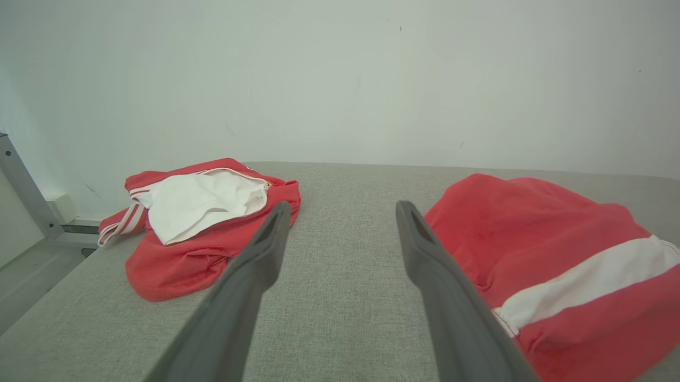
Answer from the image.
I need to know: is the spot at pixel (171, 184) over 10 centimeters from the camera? Yes.
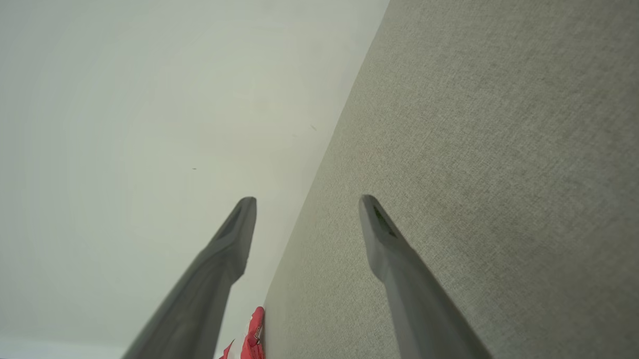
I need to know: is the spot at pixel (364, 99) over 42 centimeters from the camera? No.
